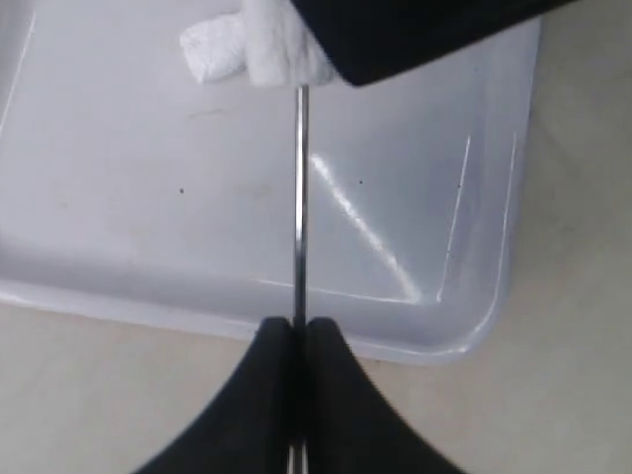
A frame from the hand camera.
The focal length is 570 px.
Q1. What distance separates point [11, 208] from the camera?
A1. 0.174 meters

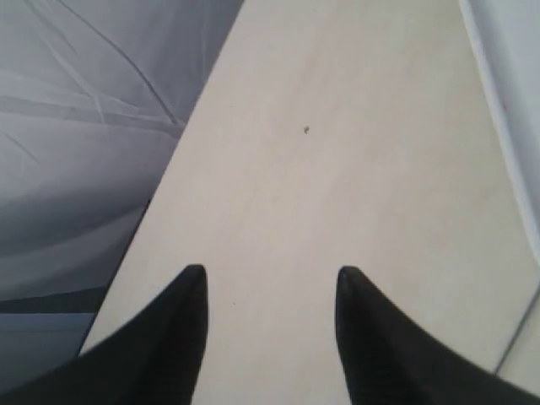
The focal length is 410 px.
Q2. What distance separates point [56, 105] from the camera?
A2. 0.584 meters

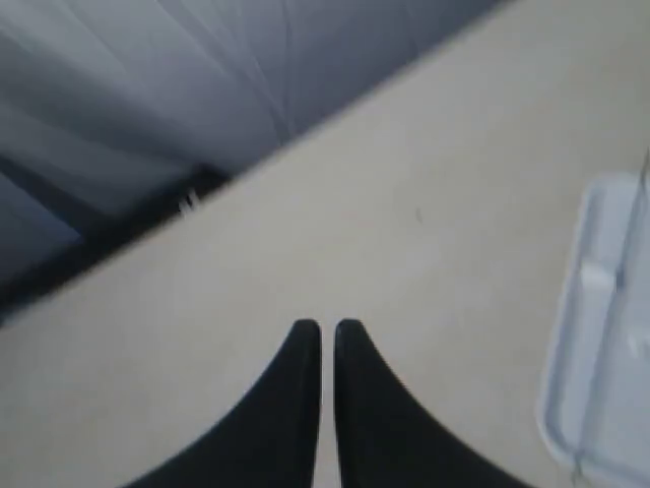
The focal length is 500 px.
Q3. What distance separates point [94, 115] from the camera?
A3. 0.771 meters

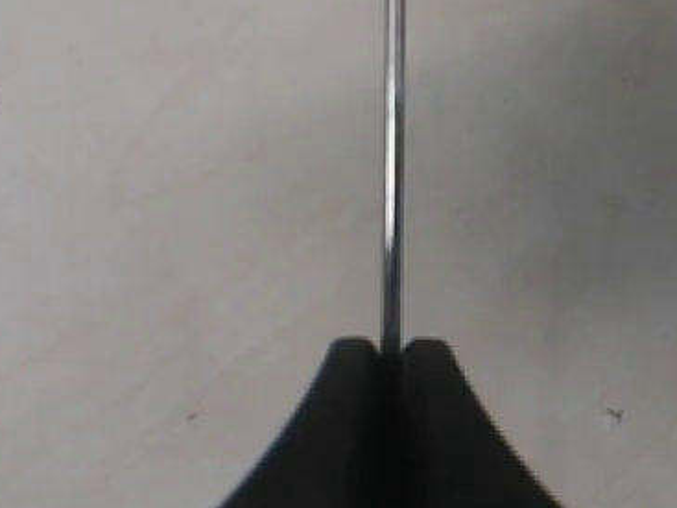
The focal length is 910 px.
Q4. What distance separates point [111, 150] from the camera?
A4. 0.171 meters

